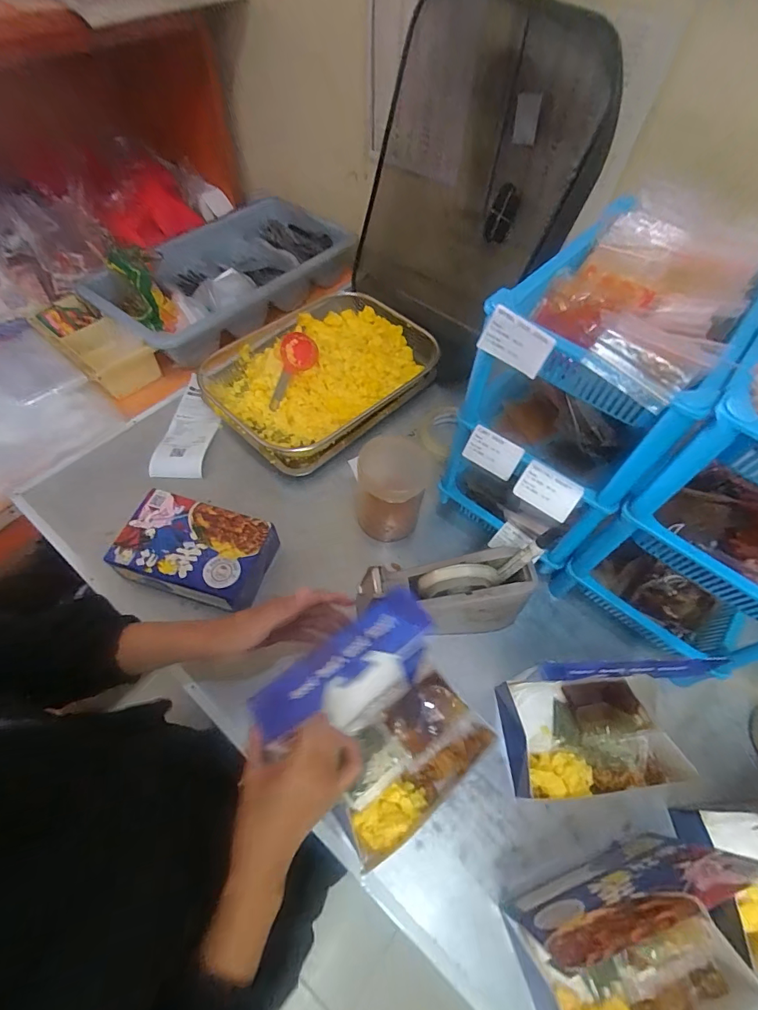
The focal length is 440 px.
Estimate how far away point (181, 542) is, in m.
0.536
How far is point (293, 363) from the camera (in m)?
0.701
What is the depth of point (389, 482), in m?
0.539
